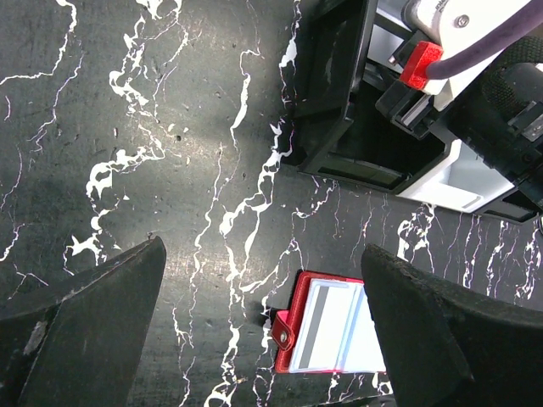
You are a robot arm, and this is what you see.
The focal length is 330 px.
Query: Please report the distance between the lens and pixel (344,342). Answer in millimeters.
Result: In camera coordinates, pixel (344,342) has a depth of 353 millimeters.
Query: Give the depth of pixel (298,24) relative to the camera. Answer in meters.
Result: Pixel (298,24) sits 0.30 meters from the camera.
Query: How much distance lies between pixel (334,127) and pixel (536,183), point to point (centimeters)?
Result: A straight line from pixel (334,127) to pixel (536,183) would be 13 centimeters long.
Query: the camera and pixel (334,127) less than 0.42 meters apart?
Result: yes
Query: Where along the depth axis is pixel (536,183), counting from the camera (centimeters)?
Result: In camera coordinates, pixel (536,183) has a depth of 19 centimeters.
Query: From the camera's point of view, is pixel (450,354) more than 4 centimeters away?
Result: yes
